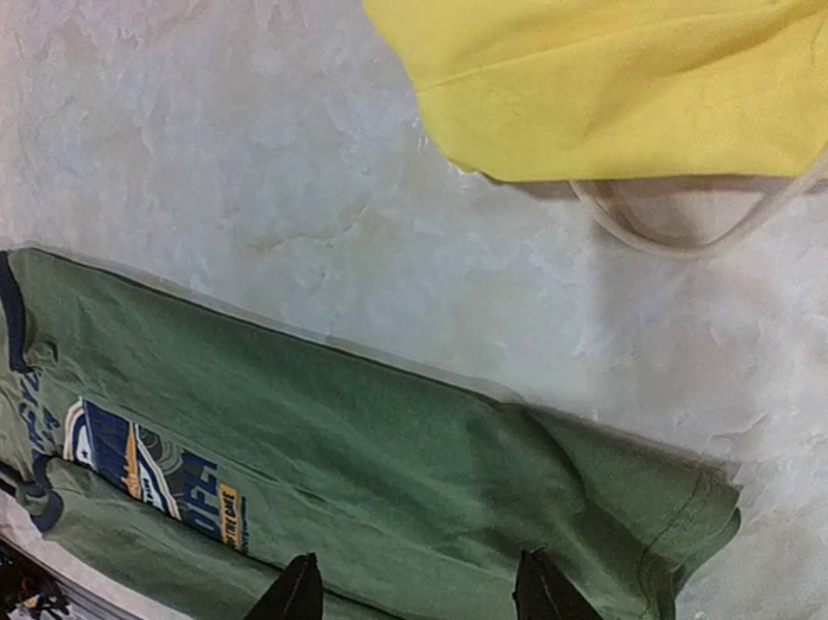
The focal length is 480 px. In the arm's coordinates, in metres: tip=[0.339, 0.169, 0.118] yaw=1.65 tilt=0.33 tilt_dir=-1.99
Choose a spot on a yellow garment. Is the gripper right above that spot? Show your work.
Yellow garment: at (540, 89)
Spot straight below the gripper: (491, 388)
Offset right in the picture: about 0.019 m
Offset up in the picture: about 0.104 m
Picture right, in the arm's axes = (cos(yaw), sin(yaw)) = (cos(1.65), sin(1.65)) = (-0.079, 0.997)
Picture up, in the arm's axes = (-sin(yaw), cos(yaw)) = (-0.997, -0.079)
Move = offset right * picture right + offset up * picture up = 0.019 * (-0.079, 0.997) + 0.104 * (-0.997, -0.079) = (-0.105, 0.011) m
New position = tip + move = (0.339, 0.169) + (-0.105, 0.011) = (0.234, 0.180) m
Distance to move = sqrt((-0.105)^2 + 0.011^2) = 0.106 m
Lined up (within 0.02 m)? 0.106 >= 0.02, so no
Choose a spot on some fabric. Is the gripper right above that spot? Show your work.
Fabric: at (266, 446)
Spot straight below the gripper: (491, 388)
Offset right in the picture: about -0.109 m
Offset up in the picture: about -0.039 m
Picture right, in the arm's axes = (cos(yaw), sin(yaw)) = (cos(1.65), sin(1.65)) = (-0.079, 0.997)
Picture up, in the arm's axes = (-sin(yaw), cos(yaw)) = (-0.997, -0.079)
Move = offset right * picture right + offset up * picture up = -0.109 * (-0.079, 0.997) + (-0.039) * (-0.997, -0.079) = (0.047, -0.106) m
New position = tip + move = (0.339, 0.169) + (0.047, -0.106) = (0.386, 0.063) m
Distance to move = sqrt(0.047^2 + (-0.106)^2) = 0.116 m
Lined up (within 0.02 m)? 0.116 >= 0.02, so no
